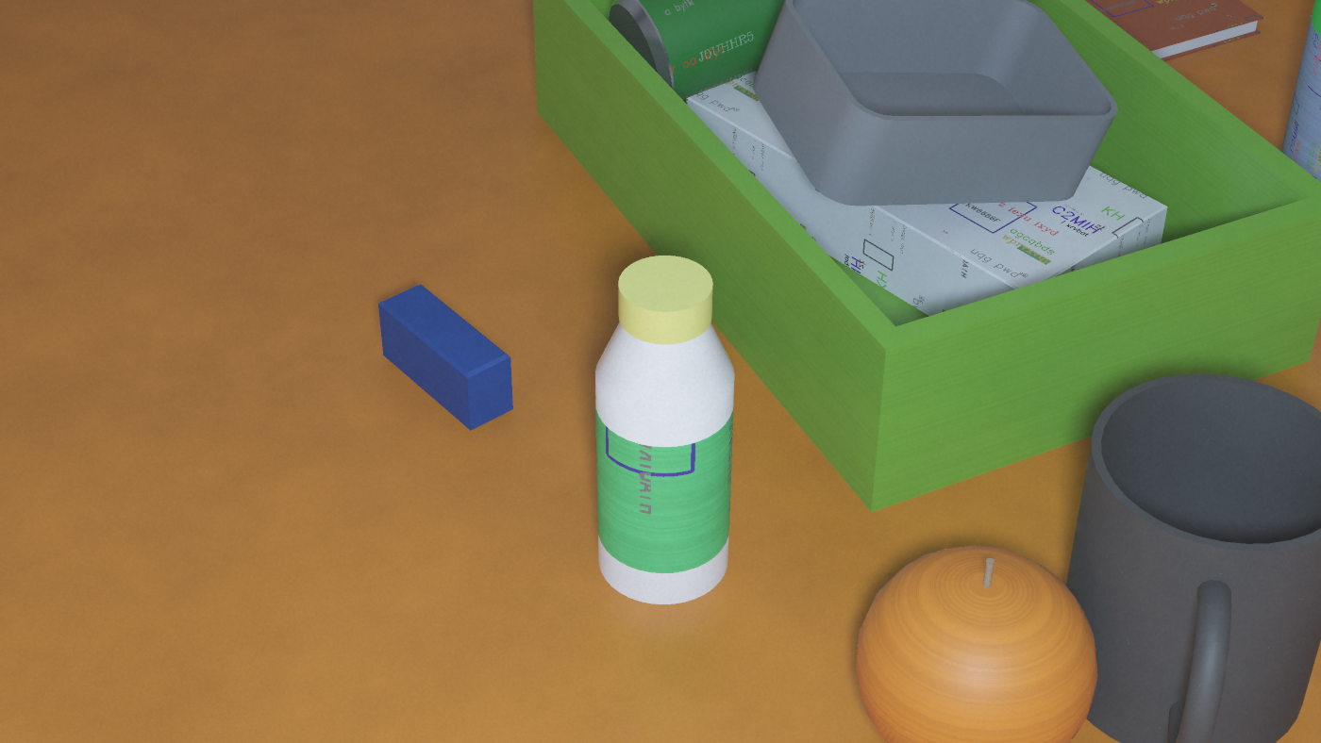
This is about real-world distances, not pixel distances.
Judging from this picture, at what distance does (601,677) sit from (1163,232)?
0.333 meters

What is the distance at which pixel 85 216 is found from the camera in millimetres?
919

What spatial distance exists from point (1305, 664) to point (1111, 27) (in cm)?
32.5

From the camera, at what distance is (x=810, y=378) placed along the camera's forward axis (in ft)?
2.601

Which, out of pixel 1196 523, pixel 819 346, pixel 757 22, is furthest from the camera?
pixel 757 22

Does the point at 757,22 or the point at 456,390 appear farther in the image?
the point at 757,22

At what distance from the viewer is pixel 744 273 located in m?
0.821

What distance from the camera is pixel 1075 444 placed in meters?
0.807

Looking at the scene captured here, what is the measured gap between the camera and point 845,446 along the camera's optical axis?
781 mm

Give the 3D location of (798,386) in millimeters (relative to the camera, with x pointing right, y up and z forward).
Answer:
(52, -5, 804)

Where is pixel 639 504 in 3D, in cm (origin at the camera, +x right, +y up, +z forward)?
(-0.7, -4.4, 71.3)

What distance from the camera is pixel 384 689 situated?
70.9 cm

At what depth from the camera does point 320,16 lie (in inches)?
41.41

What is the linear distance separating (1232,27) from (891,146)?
1.032 feet

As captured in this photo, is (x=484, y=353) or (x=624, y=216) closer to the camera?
(x=484, y=353)

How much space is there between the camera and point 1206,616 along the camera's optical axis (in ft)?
2.048

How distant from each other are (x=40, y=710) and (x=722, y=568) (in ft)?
0.762
